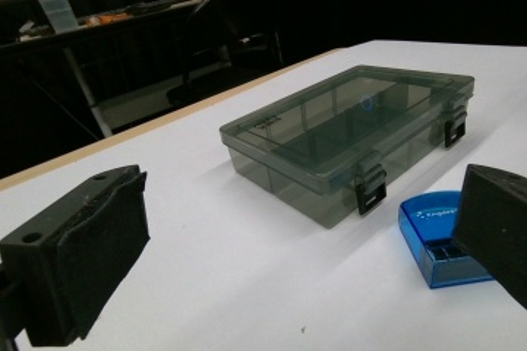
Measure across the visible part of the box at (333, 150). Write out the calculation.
True size ≈ 21.1 cm
Endpoints: (258, 184), (473, 89)
Size in pixels = √((473 − 258)² + (184 − 89)²) = 235 px
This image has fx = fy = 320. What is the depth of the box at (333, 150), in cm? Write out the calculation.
Depth = focal length × true size / size in pixels = 320 × 21.1 / 235 = 28.7 cm
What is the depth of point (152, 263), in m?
0.22
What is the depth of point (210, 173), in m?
0.32
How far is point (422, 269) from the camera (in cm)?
18.0
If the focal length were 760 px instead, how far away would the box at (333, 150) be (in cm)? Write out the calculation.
Depth = focal length × true size / size in pixels = 760 × 21.1 / 235 = 68.2 cm
